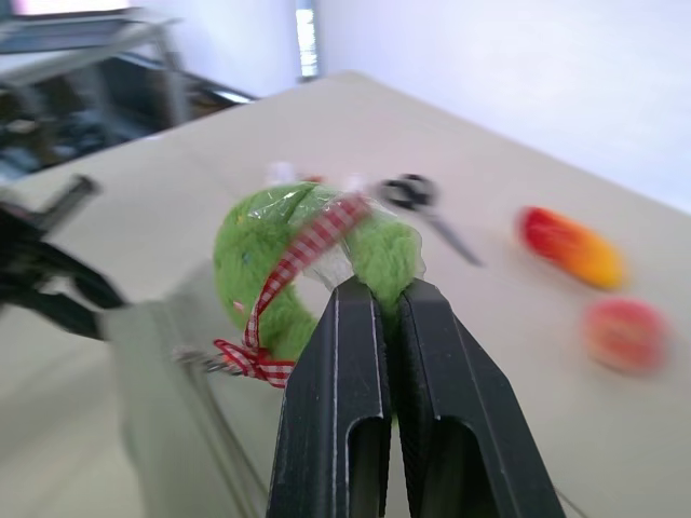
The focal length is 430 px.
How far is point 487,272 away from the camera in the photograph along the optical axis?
0.432 meters

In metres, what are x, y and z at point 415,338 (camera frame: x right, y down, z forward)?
(0.012, 0.013, 0.070)

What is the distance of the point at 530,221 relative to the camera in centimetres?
43.3

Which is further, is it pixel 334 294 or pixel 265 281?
pixel 265 281

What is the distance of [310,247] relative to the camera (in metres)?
0.105

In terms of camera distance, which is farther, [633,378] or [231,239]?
[633,378]

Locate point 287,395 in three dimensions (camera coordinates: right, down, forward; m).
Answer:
(-0.008, 0.021, 0.064)

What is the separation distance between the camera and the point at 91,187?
0.956 ft

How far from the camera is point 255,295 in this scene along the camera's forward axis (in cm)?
12.3

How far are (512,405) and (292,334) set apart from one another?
7.6 cm

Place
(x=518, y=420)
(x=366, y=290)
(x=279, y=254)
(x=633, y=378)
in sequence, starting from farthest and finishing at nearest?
(x=633, y=378)
(x=279, y=254)
(x=366, y=290)
(x=518, y=420)

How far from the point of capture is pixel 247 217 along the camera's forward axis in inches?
4.79

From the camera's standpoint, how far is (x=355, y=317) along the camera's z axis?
71 millimetres

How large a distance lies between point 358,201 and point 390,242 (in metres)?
0.019

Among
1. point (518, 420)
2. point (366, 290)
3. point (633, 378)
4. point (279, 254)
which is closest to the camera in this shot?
point (518, 420)

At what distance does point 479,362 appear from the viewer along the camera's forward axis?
66mm

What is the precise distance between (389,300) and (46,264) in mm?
248

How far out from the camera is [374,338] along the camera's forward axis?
6.8 centimetres

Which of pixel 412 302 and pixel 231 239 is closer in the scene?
pixel 412 302

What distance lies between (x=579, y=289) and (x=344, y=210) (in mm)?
384

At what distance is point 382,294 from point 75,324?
0.231 metres

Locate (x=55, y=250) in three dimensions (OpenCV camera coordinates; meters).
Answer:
(-0.172, -0.004, 0.255)

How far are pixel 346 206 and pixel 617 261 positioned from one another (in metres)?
0.382
